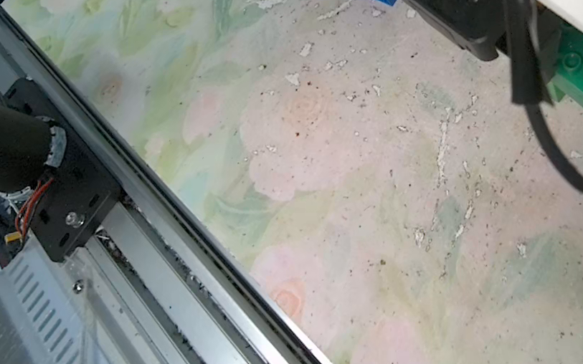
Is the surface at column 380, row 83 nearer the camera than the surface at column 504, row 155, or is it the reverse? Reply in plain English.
The surface at column 504, row 155 is closer.
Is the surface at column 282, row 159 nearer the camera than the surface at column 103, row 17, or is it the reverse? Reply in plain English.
The surface at column 282, row 159 is closer.
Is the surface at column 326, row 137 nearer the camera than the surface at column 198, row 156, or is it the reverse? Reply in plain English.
The surface at column 326, row 137 is closer.
